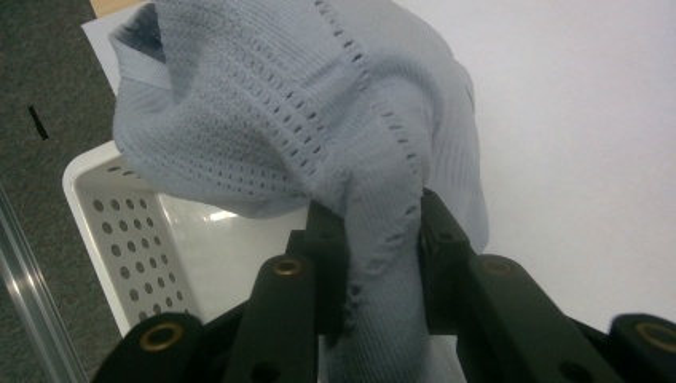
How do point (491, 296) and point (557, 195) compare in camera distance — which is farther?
point (557, 195)

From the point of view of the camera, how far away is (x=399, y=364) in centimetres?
8.0

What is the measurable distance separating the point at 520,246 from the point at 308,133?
0.889 ft

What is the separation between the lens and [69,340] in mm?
927

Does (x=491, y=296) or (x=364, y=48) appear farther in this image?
(x=364, y=48)

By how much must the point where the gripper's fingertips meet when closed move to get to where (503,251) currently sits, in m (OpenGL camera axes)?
(0.132, -0.044, -0.182)

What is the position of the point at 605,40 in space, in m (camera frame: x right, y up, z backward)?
(0.236, 0.134, -0.304)

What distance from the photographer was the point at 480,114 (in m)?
0.30

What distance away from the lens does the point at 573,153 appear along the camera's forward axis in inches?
11.83

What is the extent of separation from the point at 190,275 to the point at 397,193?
24.5cm

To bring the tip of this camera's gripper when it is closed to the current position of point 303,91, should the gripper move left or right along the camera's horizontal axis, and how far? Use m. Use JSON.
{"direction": "left", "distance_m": 0.018}

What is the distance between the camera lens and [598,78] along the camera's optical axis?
303mm

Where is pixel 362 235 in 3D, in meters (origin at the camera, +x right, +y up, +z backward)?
(0.006, -0.011, -0.087)

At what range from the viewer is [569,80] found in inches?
11.88

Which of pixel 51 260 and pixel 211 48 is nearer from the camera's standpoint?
pixel 211 48

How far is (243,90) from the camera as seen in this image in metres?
0.09

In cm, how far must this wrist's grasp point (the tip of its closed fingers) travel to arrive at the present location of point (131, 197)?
21.0

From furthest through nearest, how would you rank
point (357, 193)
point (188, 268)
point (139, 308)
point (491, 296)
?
point (188, 268) → point (139, 308) → point (357, 193) → point (491, 296)

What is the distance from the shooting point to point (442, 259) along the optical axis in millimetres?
77

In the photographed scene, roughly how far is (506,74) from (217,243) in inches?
11.22

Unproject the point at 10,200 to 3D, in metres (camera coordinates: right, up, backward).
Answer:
(-0.885, -0.023, -0.927)

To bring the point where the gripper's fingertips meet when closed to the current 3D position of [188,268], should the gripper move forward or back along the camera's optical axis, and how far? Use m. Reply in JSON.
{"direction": "forward", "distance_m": 0.167}

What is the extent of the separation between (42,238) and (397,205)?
1.18 m

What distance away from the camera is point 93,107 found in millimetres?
933

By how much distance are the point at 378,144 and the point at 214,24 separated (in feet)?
0.18

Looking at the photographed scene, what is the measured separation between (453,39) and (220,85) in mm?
266

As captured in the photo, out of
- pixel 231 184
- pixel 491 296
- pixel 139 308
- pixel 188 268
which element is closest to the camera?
pixel 491 296
